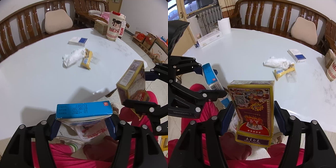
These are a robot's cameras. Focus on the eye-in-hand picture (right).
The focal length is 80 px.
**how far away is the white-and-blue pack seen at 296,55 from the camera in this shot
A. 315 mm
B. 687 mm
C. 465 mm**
A. 315 mm

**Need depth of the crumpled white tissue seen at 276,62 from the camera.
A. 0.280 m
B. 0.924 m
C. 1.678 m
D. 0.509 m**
A. 0.280 m

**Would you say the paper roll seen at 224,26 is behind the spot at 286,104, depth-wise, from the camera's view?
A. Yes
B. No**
A. Yes

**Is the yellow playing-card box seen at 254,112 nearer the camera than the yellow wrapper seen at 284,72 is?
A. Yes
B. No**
A. Yes

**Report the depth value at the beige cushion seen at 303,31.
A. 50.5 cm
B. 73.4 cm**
B. 73.4 cm

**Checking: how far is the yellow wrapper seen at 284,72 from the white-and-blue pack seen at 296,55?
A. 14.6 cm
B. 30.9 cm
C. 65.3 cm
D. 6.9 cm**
A. 14.6 cm

